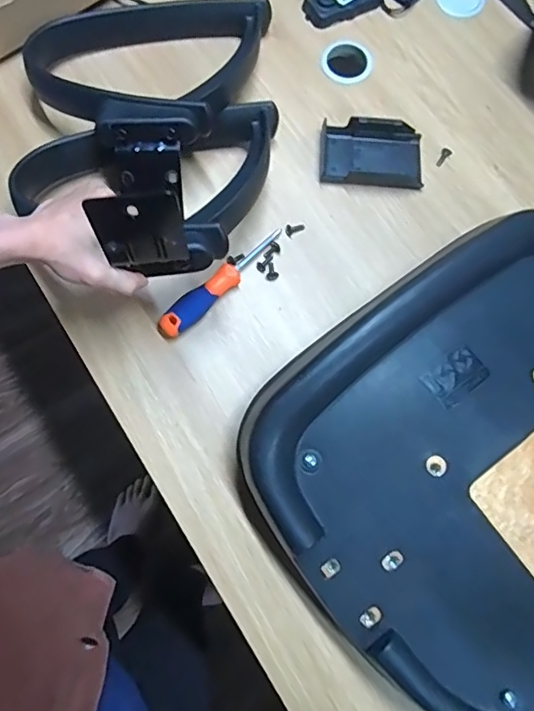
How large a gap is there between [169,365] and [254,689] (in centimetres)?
101.7

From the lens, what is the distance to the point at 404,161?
67.6 cm

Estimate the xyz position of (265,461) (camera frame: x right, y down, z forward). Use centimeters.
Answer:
(-0.3, 9.5, 50.9)

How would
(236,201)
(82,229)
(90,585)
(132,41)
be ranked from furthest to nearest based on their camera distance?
1. (132,41)
2. (90,585)
3. (236,201)
4. (82,229)

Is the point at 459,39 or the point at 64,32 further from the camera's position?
the point at 459,39

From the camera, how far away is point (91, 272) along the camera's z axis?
0.459m

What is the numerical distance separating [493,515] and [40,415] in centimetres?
112.5

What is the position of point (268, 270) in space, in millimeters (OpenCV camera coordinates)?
(1, -103, 632)

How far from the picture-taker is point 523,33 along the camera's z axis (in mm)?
736

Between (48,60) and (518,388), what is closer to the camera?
(518,388)

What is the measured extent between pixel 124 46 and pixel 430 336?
1.801 feet

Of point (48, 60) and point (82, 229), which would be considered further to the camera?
point (48, 60)

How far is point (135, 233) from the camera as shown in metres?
0.421

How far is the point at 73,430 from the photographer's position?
52.76 inches

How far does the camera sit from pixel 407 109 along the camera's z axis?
69.9cm

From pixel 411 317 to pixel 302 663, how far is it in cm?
35.6

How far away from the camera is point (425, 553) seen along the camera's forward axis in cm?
53.0

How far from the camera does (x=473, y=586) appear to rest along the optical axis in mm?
530

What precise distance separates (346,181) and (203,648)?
1.000m

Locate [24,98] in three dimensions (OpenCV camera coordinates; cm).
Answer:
(-31.9, -33.8, 63.9)

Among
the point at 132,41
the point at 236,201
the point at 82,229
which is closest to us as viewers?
the point at 82,229

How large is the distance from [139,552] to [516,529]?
925 millimetres

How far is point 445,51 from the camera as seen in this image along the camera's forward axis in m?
0.724
